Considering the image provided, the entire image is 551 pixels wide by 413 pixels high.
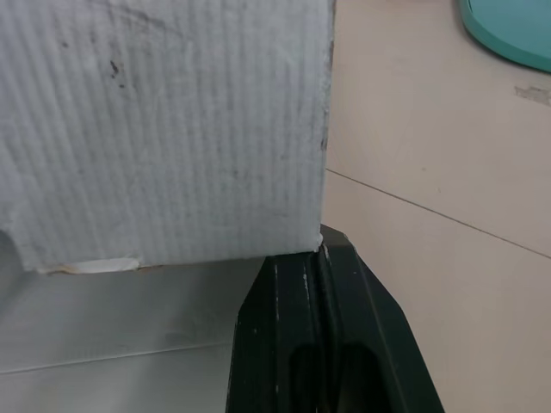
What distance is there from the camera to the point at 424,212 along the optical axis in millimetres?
175

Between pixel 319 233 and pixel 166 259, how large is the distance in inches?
1.17

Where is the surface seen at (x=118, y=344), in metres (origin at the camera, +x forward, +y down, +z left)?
(0.128, 0.053, 0.060)

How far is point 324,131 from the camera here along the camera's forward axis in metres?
0.059

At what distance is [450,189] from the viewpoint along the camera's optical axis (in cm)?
18.4

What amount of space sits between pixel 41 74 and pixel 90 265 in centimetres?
3.3

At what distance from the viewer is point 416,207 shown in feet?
0.578

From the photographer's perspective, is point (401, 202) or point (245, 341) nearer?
point (245, 341)

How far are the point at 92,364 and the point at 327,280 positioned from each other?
109 mm

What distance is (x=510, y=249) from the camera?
0.165 metres

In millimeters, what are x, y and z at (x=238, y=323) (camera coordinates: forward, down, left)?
(60, 21, 7)

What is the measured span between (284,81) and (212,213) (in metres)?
0.026

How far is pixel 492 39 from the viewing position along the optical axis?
0.832 ft

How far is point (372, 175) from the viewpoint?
187 mm

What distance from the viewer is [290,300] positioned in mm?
60

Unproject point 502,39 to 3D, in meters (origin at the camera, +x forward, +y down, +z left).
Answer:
(0.270, -0.135, -0.181)

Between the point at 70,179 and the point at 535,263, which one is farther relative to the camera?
the point at 535,263

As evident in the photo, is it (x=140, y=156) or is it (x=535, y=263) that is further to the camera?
(x=535, y=263)

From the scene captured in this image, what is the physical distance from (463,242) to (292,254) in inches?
5.24

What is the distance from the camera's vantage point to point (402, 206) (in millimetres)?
177
